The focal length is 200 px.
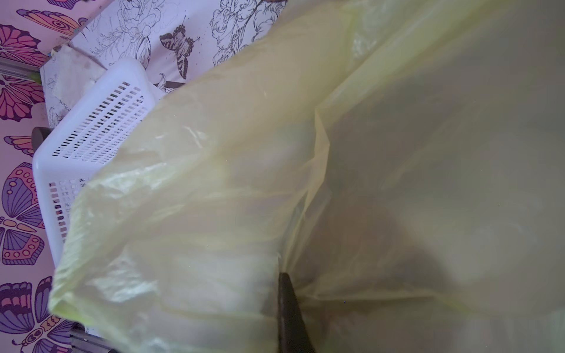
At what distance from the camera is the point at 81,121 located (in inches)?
12.27

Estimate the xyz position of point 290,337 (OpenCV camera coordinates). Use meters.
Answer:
(0.004, 0.047, 0.061)

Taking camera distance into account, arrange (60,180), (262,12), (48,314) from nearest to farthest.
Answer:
(262,12) < (60,180) < (48,314)

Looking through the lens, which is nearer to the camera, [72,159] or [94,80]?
[72,159]

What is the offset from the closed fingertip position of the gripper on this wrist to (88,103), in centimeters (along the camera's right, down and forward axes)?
(-27.0, -14.3, 18.8)

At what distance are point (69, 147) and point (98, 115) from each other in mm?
120

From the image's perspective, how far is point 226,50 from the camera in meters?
0.305

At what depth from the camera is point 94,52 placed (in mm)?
444

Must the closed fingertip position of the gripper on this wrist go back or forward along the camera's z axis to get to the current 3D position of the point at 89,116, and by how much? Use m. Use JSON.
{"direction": "forward", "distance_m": 0.210}

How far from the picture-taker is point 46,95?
1.819 feet

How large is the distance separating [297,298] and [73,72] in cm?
66.7

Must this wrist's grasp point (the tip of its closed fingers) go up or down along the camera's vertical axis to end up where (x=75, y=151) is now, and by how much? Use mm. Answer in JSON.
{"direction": "up", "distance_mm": 88}

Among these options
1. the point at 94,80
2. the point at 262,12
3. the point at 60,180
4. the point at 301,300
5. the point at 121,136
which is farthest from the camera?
the point at 94,80

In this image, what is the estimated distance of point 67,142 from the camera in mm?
349

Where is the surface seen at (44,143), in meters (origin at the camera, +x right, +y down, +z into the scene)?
(-0.404, -0.047, 0.344)

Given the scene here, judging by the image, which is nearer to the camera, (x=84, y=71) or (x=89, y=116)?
(x=89, y=116)

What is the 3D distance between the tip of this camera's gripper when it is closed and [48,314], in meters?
0.863

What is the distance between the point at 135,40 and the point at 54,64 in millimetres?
340

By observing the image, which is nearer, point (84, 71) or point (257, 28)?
point (257, 28)

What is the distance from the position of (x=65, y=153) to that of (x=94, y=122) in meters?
0.120

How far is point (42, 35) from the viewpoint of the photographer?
0.495m

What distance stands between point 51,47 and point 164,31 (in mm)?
454

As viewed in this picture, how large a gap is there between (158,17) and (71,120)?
219 millimetres

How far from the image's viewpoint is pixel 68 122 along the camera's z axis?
0.310m

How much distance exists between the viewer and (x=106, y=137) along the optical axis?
0.359 m

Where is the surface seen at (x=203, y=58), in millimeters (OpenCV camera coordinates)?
(-120, -173, 323)

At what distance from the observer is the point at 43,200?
14.61 inches
